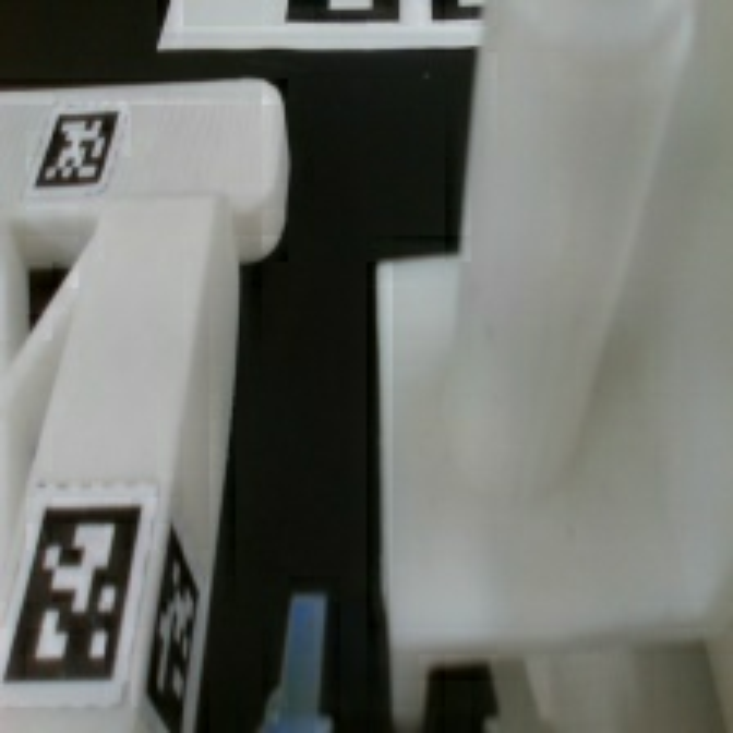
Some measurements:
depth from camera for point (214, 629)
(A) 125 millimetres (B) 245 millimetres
(A) 125 millimetres

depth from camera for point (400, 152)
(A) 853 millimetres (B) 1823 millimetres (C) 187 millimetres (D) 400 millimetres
(C) 187 millimetres

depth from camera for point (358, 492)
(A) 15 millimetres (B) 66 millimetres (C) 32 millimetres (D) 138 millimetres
(D) 138 millimetres

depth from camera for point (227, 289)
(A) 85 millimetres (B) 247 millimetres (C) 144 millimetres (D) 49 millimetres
(C) 144 millimetres

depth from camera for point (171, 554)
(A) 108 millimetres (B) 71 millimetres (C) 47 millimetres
(A) 108 millimetres

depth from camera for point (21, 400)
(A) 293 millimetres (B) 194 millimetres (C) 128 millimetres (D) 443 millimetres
(C) 128 millimetres

